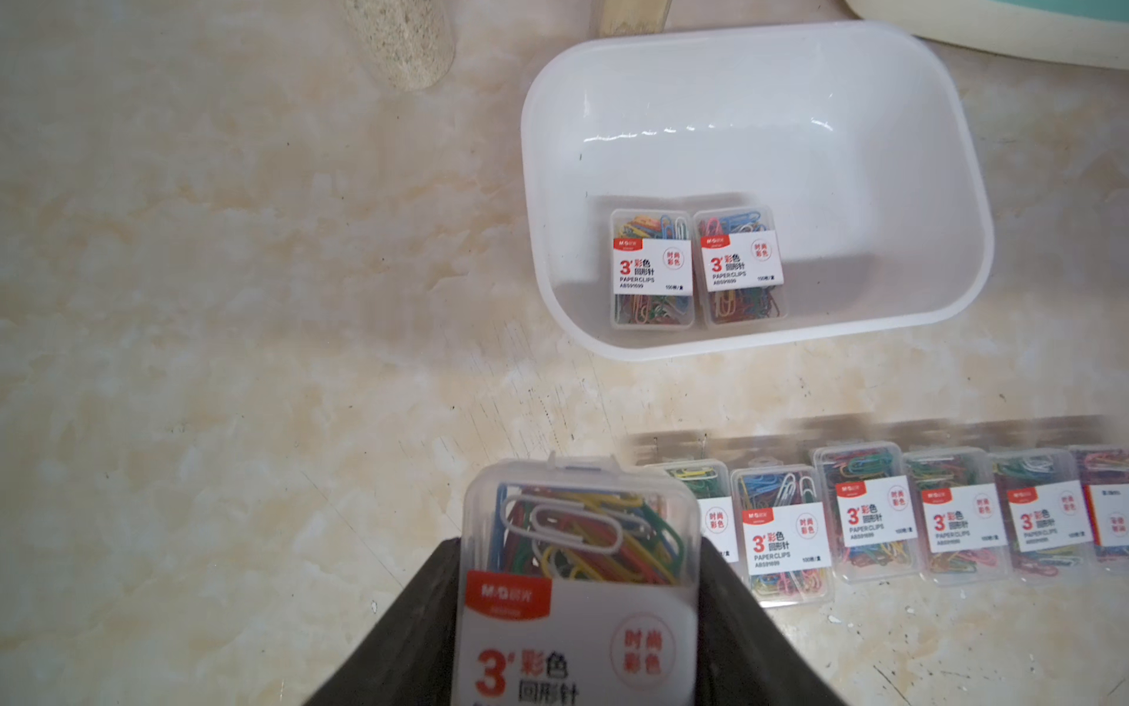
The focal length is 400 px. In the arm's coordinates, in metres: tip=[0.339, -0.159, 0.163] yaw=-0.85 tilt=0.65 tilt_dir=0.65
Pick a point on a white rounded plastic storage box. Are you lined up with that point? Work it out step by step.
White rounded plastic storage box: at (809, 121)
Spot straight below the gripper: (567, 564)
Error right in the picture ≈ 0.176 m
Error up in the picture ≈ 0.221 m
Picture right, in the arm's axes = (cos(yaw), sin(yaw)) = (cos(-0.85), sin(-0.85)) = (0.660, -0.751)
Picture up, in the arm's axes = (-sin(yaw), cos(yaw)) = (0.751, 0.660)
Move = error right · picture right + error up · picture up = 0.176 · (0.660, -0.751) + 0.221 · (0.751, 0.660) = (0.282, 0.014) m
Target = tip + move = (0.339, -0.159) + (0.282, 0.014) = (0.621, -0.145) m
Distance to move = √(0.282² + 0.014²) = 0.282 m
Lined up (within 0.02 m)? 0.282 ≥ 0.02, so no
